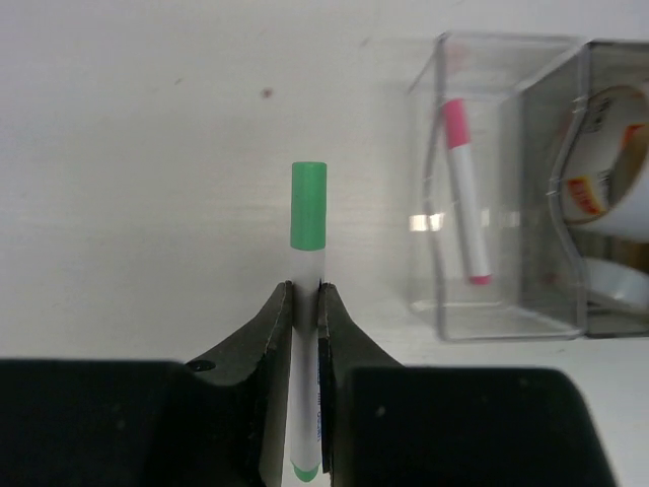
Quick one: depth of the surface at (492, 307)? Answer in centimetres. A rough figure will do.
27 centimetres.
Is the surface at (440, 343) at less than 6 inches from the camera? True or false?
False.
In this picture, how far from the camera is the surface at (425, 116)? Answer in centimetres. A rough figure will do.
27 centimetres.
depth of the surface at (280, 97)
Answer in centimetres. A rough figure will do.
26 centimetres.
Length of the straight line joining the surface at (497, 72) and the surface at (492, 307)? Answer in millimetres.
153 millimetres.
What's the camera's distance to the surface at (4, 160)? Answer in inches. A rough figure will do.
9 inches.
